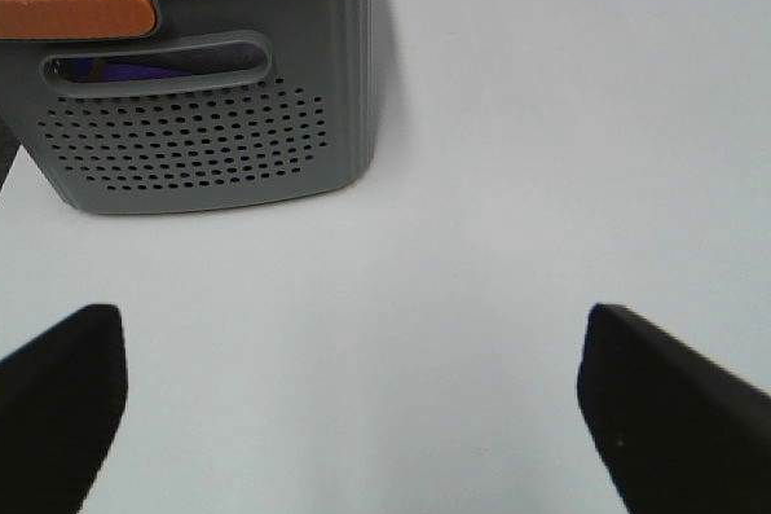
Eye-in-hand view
The end effector points straight at the orange handle after shifting 137 millimeters to the left and 39 millimeters up.
Projected onto the approach axis, the distance from the fingertips to the orange handle comes to 202 millimeters.
